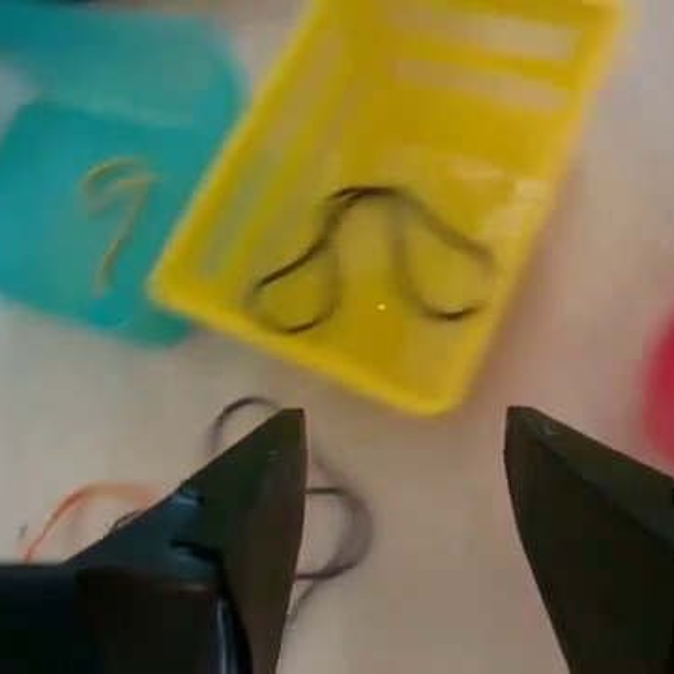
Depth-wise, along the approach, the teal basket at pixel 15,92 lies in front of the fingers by 275 millimeters.
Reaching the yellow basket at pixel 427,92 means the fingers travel 26 millimeters to the right, 63 millimeters up and 190 millimeters forward.
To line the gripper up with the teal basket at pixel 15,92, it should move 197 millimeters to the left and 66 millimeters up.
